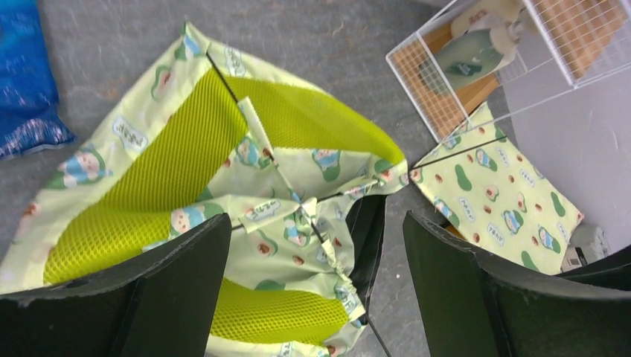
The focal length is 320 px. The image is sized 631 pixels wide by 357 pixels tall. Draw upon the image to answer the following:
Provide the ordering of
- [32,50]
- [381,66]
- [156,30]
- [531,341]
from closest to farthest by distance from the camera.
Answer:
1. [531,341]
2. [32,50]
3. [156,30]
4. [381,66]

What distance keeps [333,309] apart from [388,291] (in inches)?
6.51

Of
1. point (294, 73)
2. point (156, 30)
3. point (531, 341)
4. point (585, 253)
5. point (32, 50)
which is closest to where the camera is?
point (531, 341)

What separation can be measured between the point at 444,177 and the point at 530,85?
16.43 inches

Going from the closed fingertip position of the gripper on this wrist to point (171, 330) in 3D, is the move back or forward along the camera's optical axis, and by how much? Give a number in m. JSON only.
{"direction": "back", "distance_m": 0.060}

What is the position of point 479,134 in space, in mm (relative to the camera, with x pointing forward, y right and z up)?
(692, 344, 97)

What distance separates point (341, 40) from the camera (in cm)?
56.5

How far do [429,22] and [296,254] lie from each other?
0.46m

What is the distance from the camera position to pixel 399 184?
18.63 inches

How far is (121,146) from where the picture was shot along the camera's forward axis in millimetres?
348

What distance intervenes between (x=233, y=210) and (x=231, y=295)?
0.311 ft

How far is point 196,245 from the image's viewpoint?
10.7cm

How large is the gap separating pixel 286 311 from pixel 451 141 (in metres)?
0.47

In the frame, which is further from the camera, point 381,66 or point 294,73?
point 381,66

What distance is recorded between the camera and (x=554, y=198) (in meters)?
0.70

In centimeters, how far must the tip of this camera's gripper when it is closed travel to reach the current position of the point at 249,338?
24.5

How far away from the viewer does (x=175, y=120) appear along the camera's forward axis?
0.39 m

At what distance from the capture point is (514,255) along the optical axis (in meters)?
0.58

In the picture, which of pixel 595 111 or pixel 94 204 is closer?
pixel 94 204

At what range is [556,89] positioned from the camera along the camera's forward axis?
741 millimetres

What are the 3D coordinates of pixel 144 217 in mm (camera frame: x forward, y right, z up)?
(293, -162, -35)

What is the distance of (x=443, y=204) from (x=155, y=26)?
0.51 m

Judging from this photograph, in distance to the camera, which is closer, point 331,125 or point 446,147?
point 331,125

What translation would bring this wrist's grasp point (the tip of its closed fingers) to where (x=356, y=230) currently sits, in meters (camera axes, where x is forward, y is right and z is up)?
(0.341, 0.056, -0.060)

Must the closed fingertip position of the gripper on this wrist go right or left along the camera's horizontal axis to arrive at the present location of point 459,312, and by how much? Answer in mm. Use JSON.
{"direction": "right", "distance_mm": 41}

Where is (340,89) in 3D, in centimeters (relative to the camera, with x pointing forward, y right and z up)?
(54.1, 3.3, 15.1)

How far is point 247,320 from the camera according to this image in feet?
1.09
